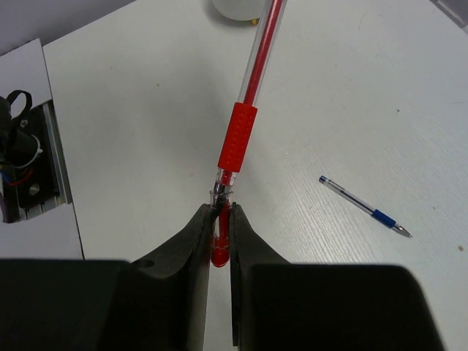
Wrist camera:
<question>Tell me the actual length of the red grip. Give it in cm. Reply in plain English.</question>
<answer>That's around 2.8 centimetres.</answer>
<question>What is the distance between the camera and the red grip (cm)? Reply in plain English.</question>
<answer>Estimated at 11.8 centimetres.</answer>
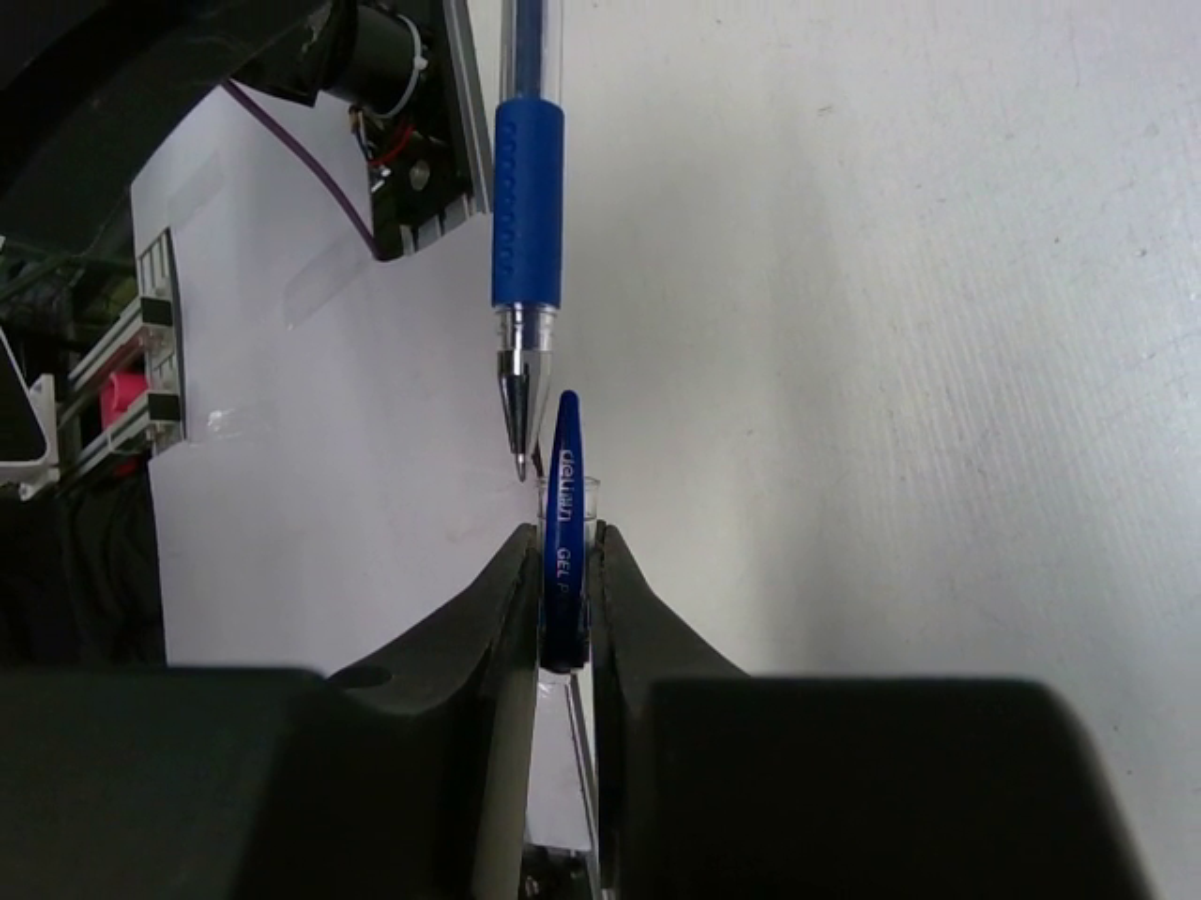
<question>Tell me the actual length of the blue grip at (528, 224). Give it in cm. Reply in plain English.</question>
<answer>That's around 2.9 centimetres.</answer>
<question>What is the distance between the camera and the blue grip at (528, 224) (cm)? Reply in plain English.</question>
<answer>Estimated at 10.3 centimetres.</answer>
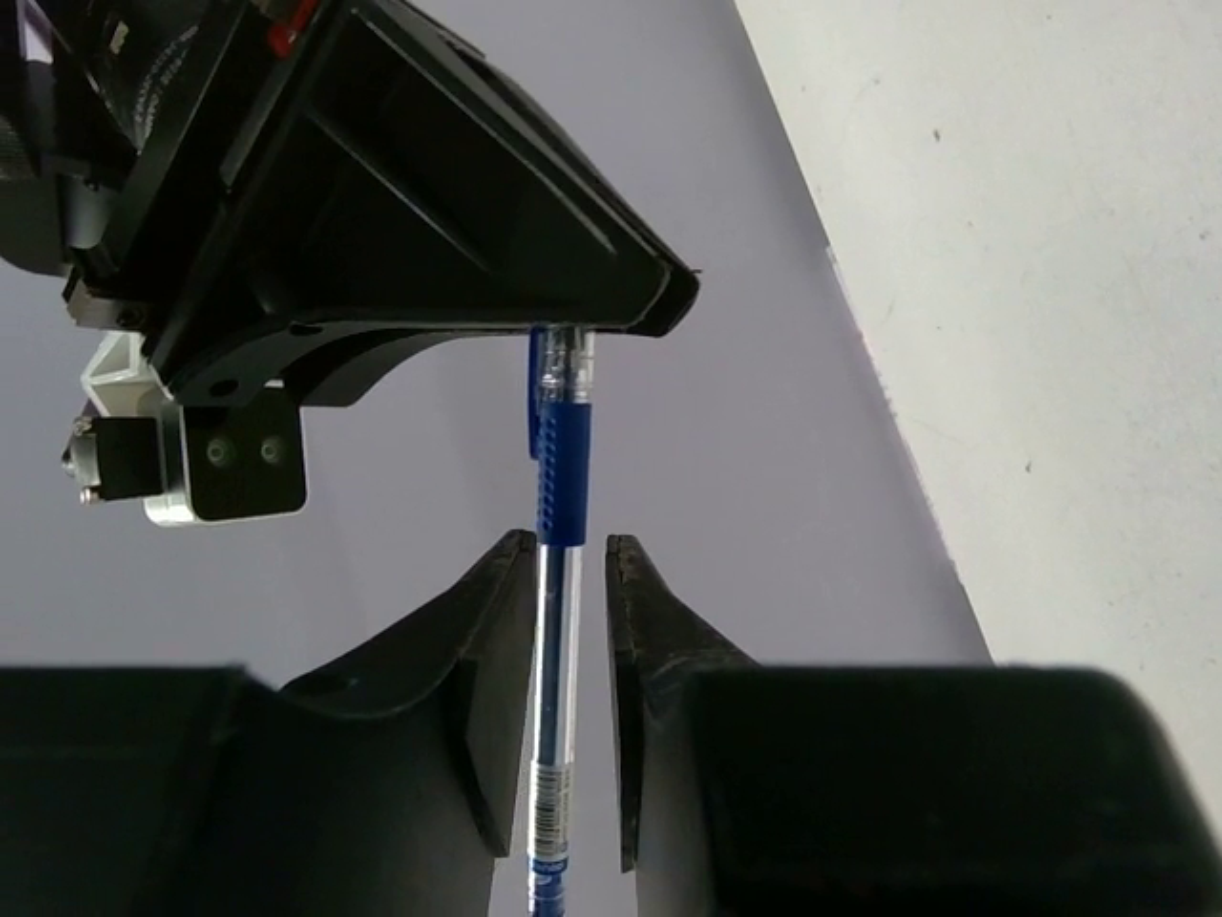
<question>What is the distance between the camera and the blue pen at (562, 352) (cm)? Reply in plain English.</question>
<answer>Estimated at 14.5 centimetres.</answer>
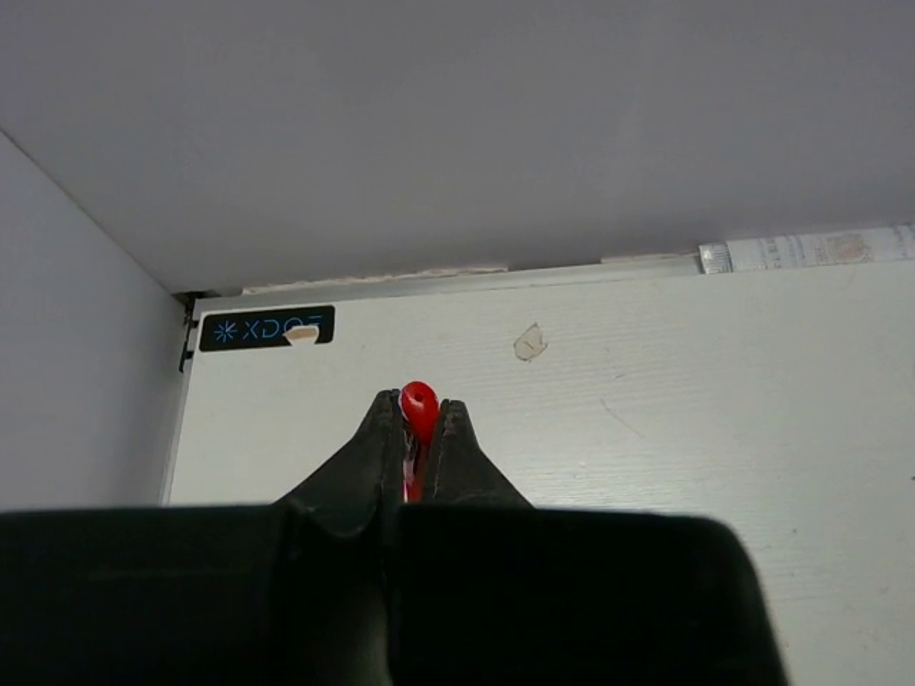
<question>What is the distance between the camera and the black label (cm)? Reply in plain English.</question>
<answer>Estimated at 45.7 centimetres.</answer>
